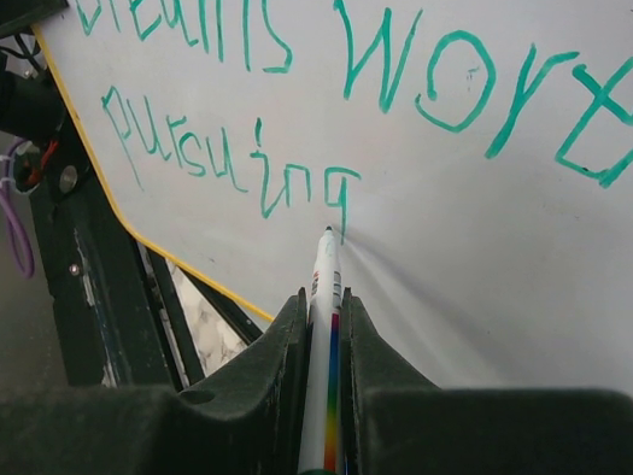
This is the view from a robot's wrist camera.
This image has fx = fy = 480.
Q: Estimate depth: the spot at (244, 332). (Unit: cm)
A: Looks like 33.8 cm.
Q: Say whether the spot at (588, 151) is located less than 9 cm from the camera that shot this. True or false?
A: False
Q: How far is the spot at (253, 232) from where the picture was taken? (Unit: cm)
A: Close to 25.5 cm.
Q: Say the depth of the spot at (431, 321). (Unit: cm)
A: Somewhere near 20.1 cm.
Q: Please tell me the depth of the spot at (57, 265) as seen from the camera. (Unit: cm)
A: Its depth is about 51.2 cm.
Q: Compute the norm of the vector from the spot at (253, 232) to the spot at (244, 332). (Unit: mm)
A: Around 110 mm, point to point.
